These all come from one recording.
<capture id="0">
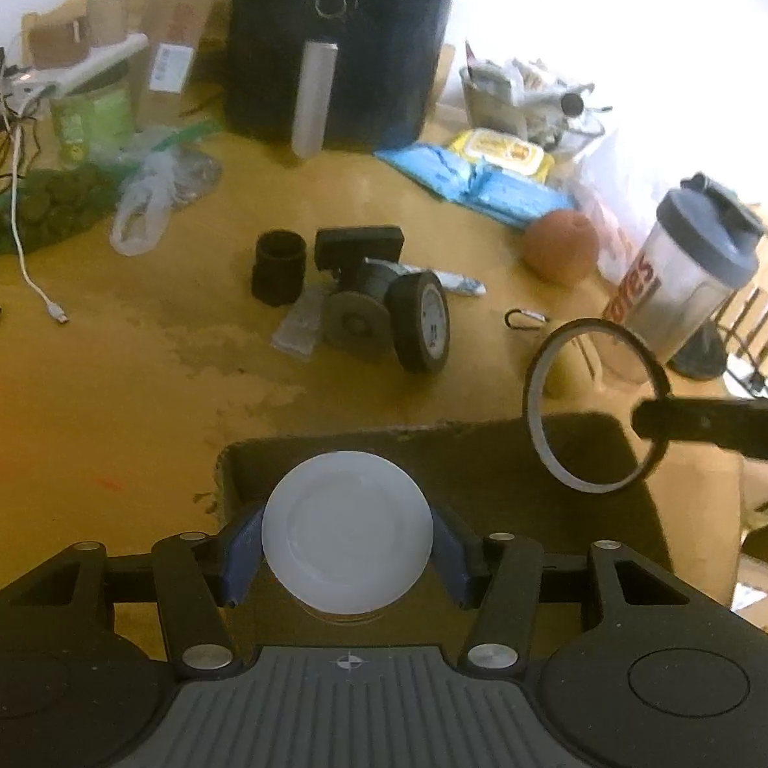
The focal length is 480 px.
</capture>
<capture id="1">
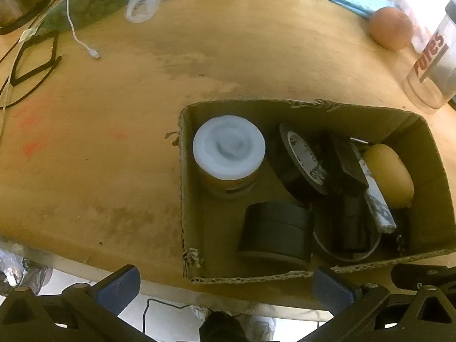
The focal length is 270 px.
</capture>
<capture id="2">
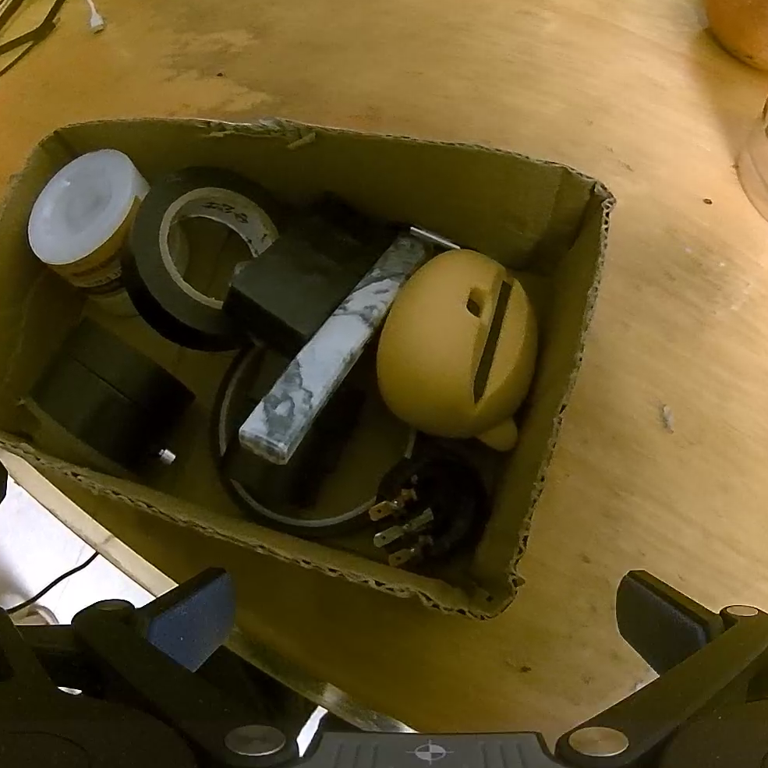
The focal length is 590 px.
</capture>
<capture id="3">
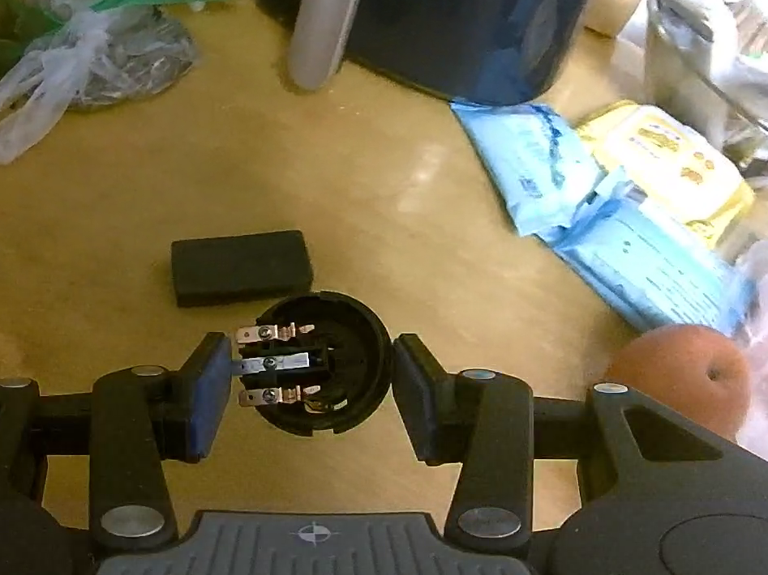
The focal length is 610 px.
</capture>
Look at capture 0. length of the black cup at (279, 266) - 6.2 centimetres
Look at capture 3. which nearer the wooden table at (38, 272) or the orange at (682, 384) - the orange
